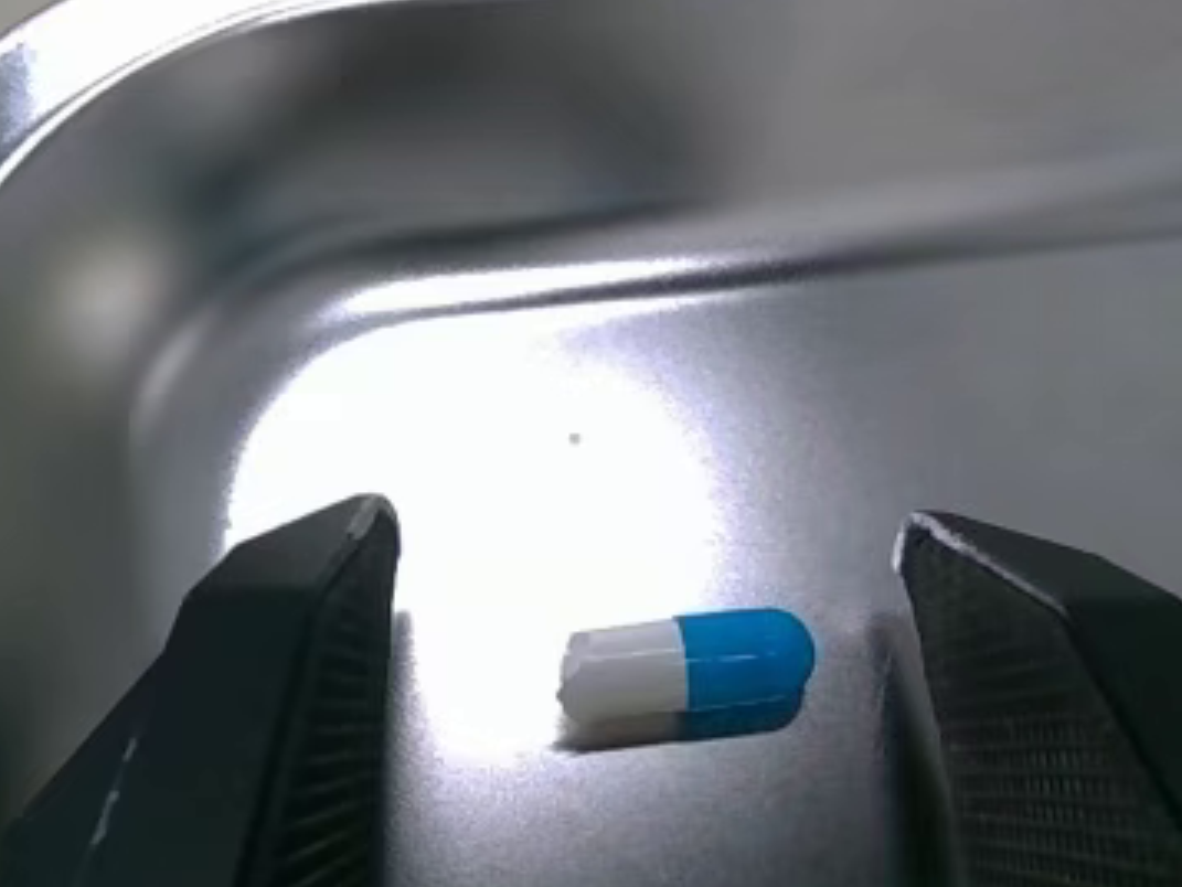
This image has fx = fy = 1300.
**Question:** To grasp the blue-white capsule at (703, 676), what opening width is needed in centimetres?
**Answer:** Around 1.0 cm

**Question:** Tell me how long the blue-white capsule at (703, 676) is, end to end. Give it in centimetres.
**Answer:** Around 2.1 cm

